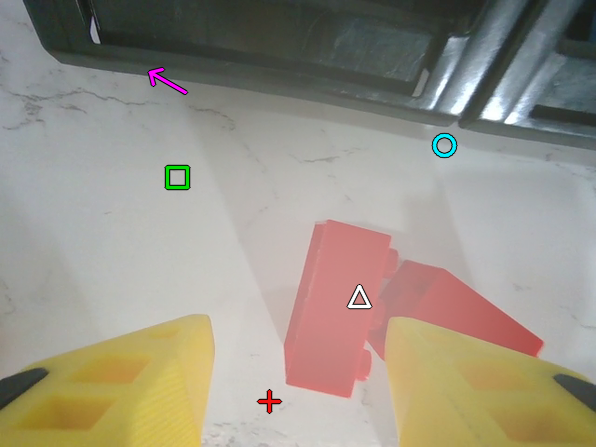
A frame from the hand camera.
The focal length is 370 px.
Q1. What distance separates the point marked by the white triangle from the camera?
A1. approx. 4.0 in

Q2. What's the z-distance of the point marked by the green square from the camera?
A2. approx. 5.2 in

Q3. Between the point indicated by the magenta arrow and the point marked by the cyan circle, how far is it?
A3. approx. 4.1 in

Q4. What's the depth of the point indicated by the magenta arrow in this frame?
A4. approx. 4.2 in

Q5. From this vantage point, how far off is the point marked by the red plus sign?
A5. approx. 5.2 in

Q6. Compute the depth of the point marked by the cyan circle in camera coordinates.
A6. approx. 5.4 in

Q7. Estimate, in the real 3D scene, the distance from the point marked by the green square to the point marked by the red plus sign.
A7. approx. 3.5 in

